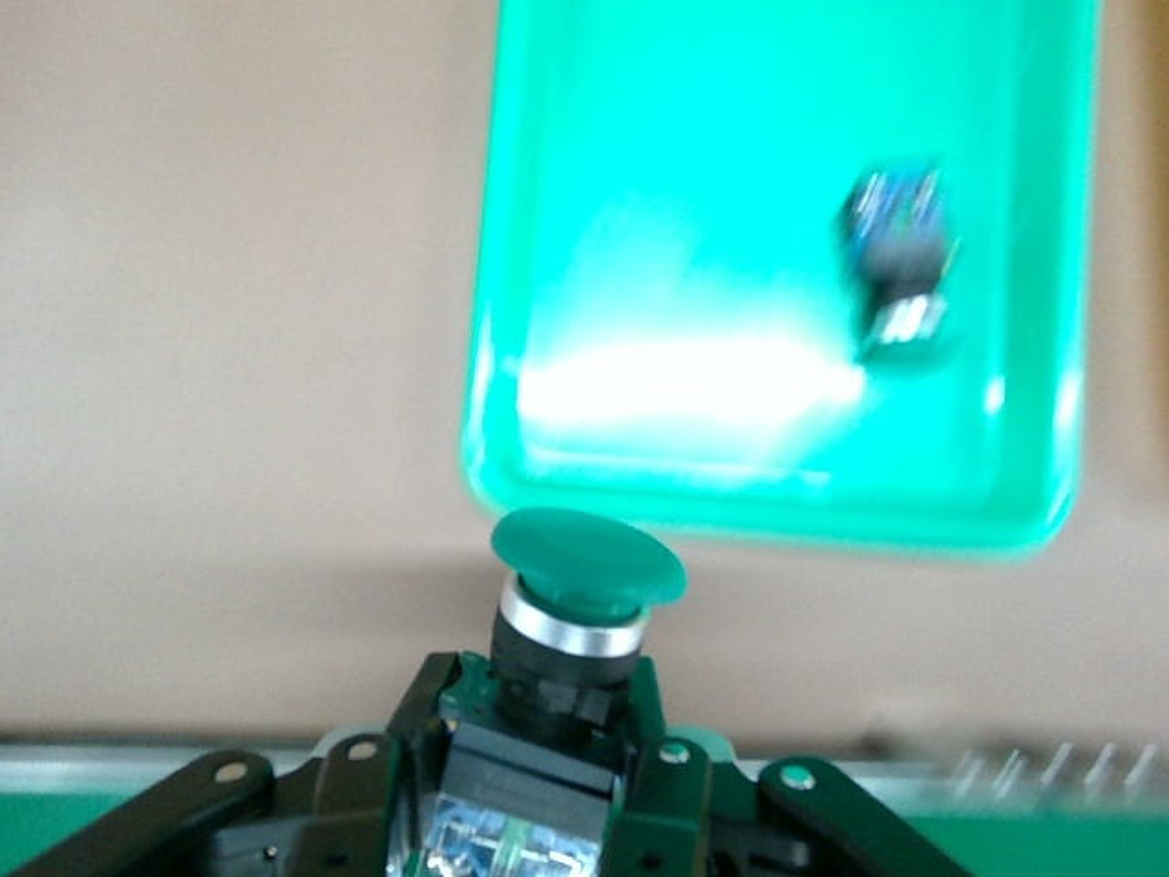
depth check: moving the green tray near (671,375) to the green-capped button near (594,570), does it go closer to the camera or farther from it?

closer

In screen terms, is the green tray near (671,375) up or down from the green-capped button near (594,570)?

up

